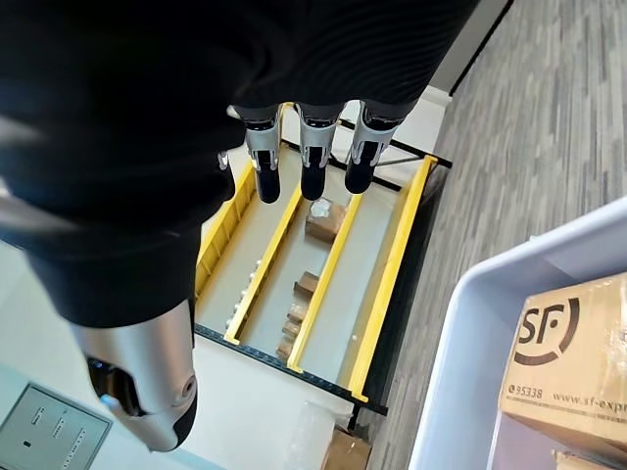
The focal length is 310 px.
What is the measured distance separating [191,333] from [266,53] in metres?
0.06

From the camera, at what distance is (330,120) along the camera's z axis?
0.461 ft

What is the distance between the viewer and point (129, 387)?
69 millimetres

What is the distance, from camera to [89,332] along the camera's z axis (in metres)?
0.06

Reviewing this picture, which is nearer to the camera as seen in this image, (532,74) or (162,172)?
(162,172)

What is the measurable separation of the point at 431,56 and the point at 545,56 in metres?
1.52

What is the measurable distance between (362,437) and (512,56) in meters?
1.80

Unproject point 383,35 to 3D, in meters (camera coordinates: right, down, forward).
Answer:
(0.018, -0.046, 0.066)

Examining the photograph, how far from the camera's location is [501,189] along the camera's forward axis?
1079mm

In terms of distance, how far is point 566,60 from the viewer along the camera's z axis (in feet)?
3.27

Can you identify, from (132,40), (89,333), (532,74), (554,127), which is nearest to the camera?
(132,40)

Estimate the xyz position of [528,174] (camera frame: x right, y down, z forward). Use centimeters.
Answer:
(72.7, -24.0, 97.5)

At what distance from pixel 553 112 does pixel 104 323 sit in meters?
1.32

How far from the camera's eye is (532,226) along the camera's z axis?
2.881ft

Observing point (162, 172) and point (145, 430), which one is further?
point (145, 430)

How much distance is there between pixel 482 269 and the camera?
320 mm

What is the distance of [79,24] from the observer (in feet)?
0.12
